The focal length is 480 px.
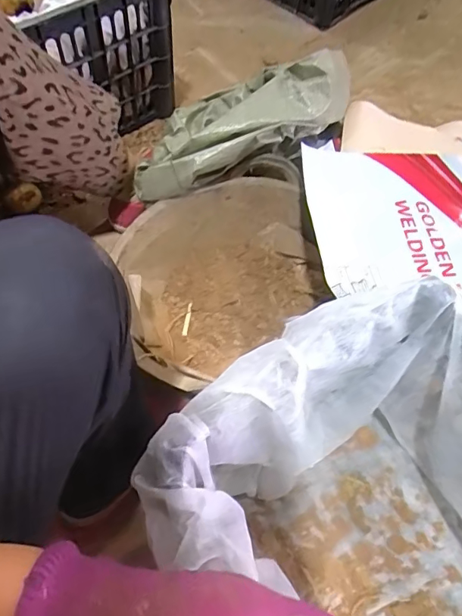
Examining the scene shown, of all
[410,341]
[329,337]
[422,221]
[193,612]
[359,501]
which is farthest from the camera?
[422,221]

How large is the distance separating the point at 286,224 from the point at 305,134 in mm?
141

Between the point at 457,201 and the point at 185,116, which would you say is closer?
the point at 457,201

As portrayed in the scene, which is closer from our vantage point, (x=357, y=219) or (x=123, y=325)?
(x=123, y=325)

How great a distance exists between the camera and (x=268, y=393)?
1.335 ft

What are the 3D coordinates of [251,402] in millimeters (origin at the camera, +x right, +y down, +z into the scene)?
(17, 80, 407)

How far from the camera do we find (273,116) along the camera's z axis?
699 mm

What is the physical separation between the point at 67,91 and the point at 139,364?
333mm

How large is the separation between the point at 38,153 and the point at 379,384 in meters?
0.482

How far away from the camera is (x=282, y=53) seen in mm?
1154

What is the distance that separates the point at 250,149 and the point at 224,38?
23.96 inches

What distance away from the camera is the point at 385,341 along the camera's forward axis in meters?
0.479

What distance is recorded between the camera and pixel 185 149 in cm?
66.9

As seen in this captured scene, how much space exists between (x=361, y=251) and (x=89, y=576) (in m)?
0.522

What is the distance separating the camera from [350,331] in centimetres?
43.8

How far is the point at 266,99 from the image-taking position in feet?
2.291

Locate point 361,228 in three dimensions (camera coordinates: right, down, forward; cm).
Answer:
(17.9, -10.9, 65.7)

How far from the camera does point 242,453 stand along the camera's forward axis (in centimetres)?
44.9

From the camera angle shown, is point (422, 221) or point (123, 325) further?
point (422, 221)

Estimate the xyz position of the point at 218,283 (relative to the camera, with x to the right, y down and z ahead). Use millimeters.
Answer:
(-20, -39, 753)

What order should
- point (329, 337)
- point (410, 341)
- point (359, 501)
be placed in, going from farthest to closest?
point (359, 501) > point (410, 341) > point (329, 337)

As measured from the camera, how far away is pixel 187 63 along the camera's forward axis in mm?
1060

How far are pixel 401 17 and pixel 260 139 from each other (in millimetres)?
854
